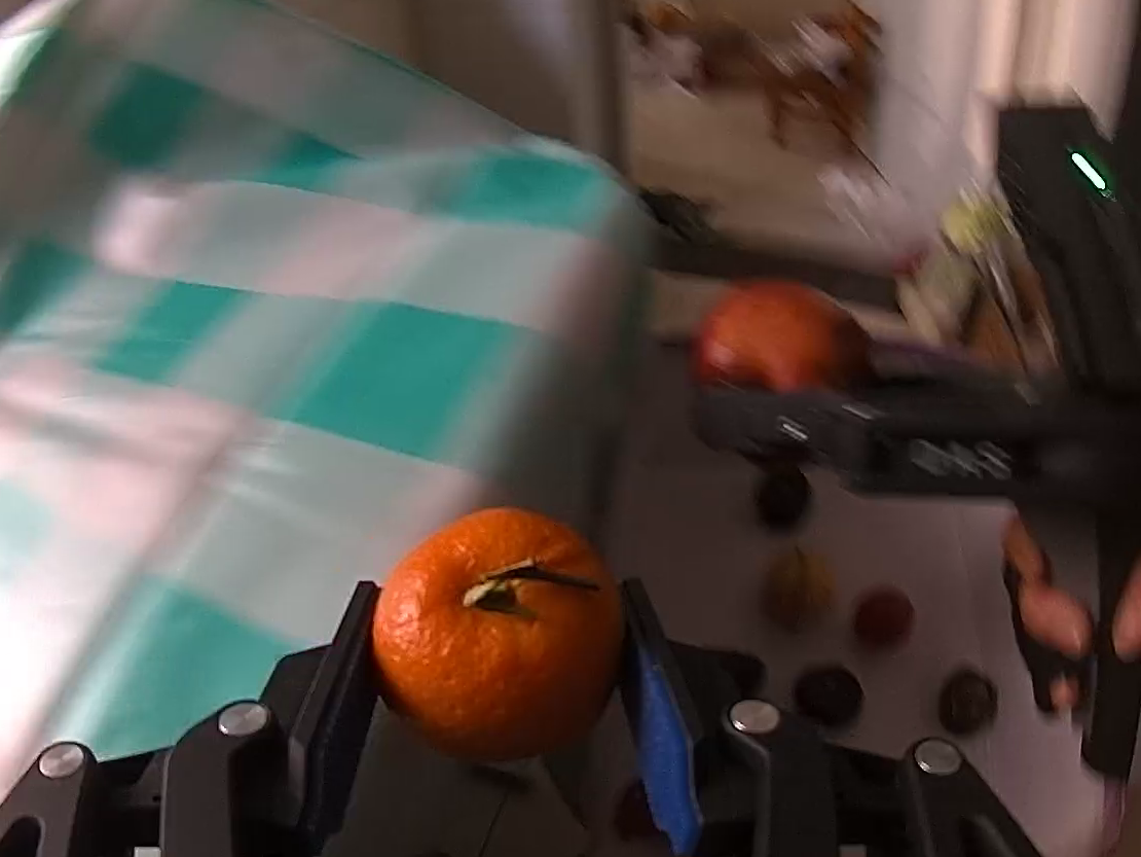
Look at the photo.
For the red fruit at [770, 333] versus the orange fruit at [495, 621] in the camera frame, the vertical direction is up.
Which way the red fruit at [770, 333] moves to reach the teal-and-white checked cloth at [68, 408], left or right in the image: left.
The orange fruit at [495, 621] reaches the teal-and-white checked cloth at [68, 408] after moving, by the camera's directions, 0.161 metres to the left, 0.040 metres up and 0.104 metres forward.
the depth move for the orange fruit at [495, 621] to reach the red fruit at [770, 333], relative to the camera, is farther
